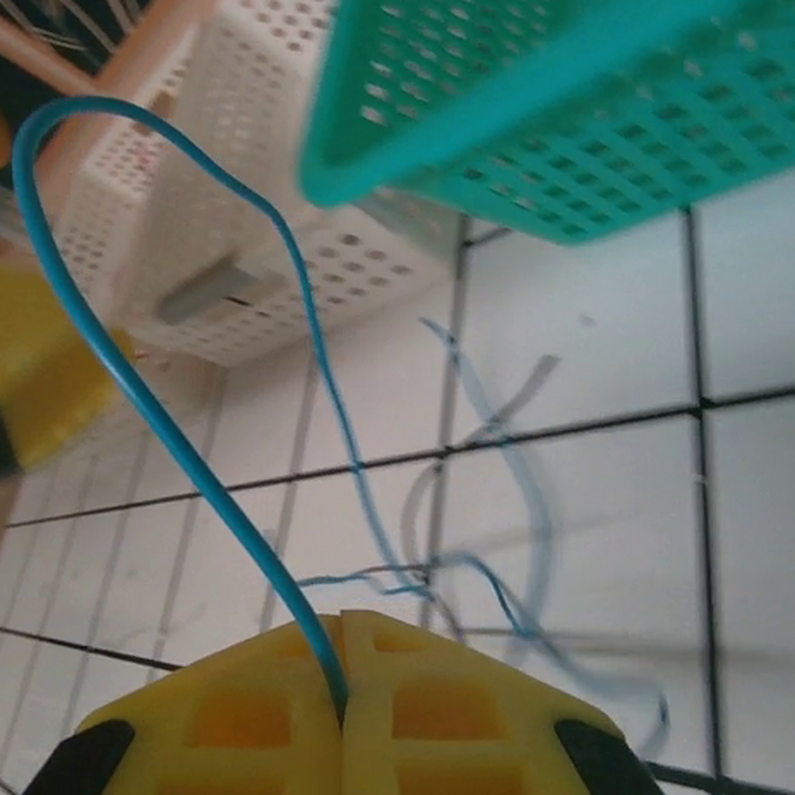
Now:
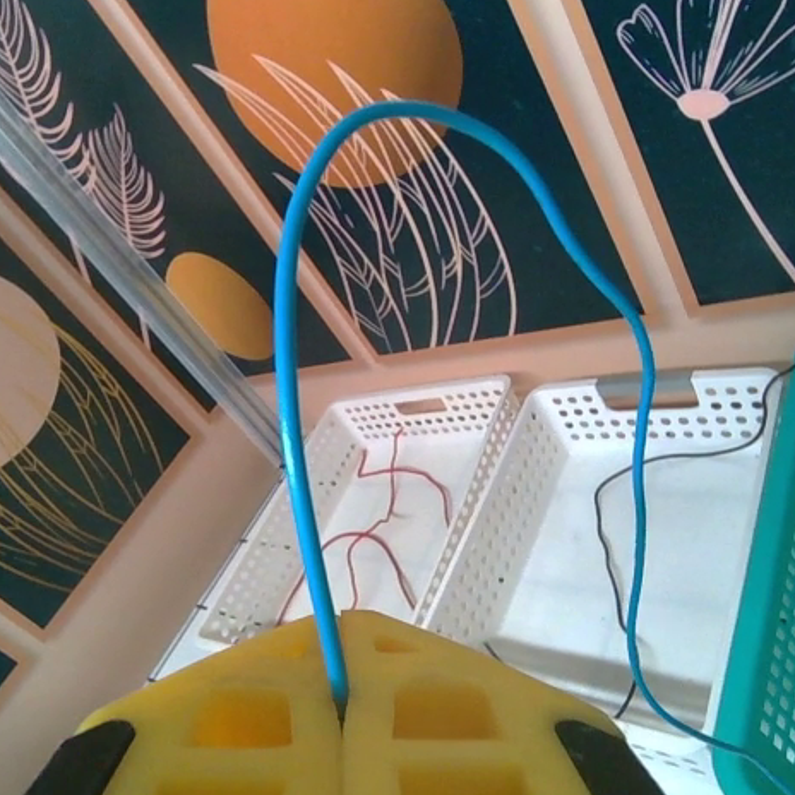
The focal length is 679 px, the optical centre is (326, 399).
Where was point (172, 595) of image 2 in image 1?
hidden
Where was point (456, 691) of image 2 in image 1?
on the gripper
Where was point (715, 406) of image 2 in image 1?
out of view
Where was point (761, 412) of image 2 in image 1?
out of view
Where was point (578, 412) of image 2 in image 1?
[275, 5]
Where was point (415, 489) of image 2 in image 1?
hidden
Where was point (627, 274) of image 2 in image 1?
out of view
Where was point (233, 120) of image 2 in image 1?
out of view
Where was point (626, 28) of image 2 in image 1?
out of view
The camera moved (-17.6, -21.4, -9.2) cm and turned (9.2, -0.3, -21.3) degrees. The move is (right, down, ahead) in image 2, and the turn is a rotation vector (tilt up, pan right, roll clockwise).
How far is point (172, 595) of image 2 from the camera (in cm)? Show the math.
Same point in image 1: hidden, so can't triangulate
Depth ≈ 90.6 cm
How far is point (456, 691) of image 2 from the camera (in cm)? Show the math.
Same point in image 1: it moves with the camera, so can't triangulate
Depth ≈ 7.0 cm
